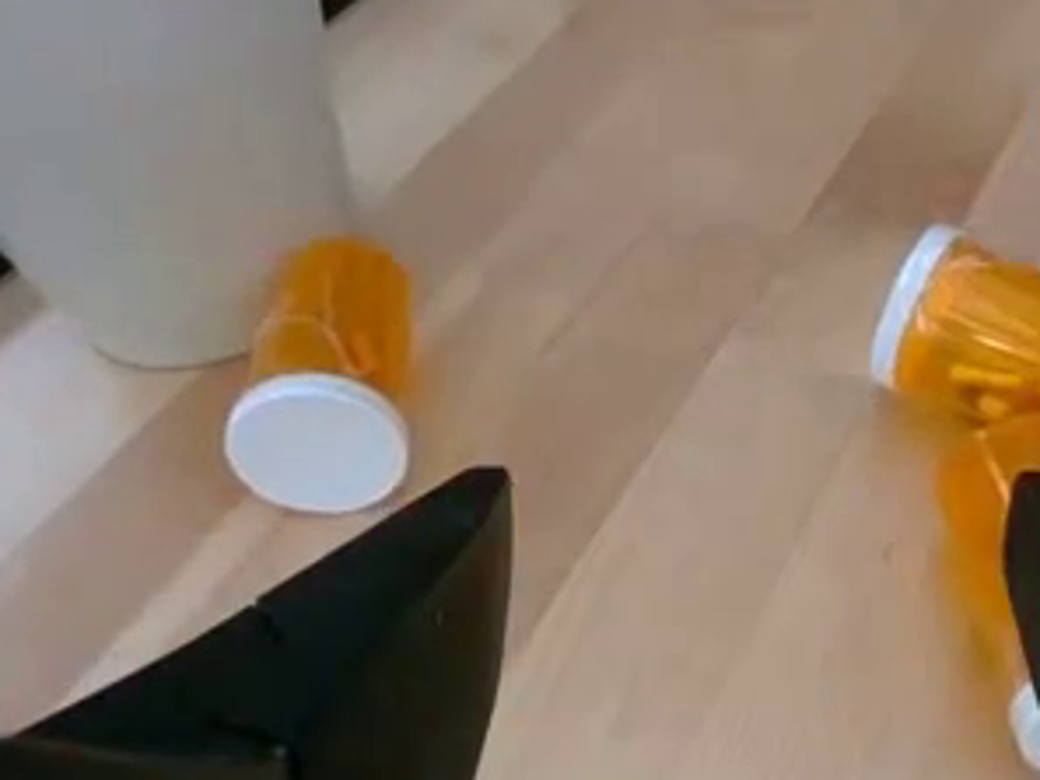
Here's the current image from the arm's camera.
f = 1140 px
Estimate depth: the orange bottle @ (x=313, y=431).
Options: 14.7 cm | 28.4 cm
28.4 cm
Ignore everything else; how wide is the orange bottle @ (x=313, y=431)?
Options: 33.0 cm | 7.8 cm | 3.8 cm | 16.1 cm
3.8 cm
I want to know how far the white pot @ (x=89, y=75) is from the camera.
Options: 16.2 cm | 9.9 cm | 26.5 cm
26.5 cm
